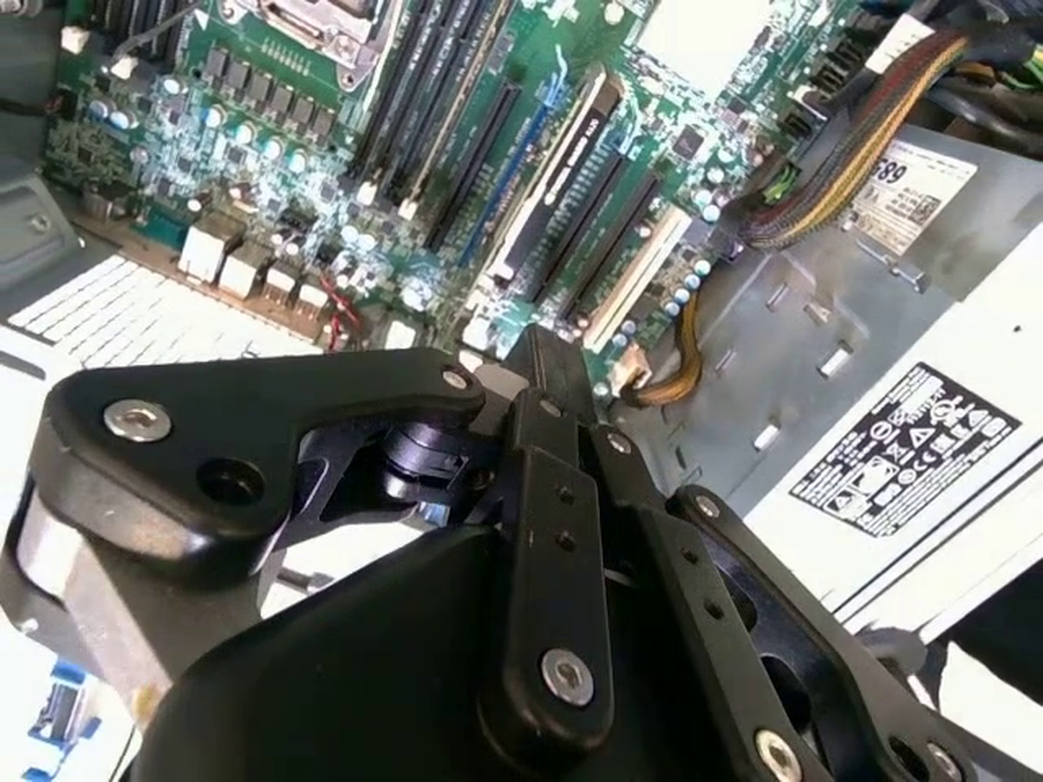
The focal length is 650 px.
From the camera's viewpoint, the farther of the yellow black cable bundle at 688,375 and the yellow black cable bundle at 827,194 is the yellow black cable bundle at 688,375.
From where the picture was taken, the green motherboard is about 313 mm away.
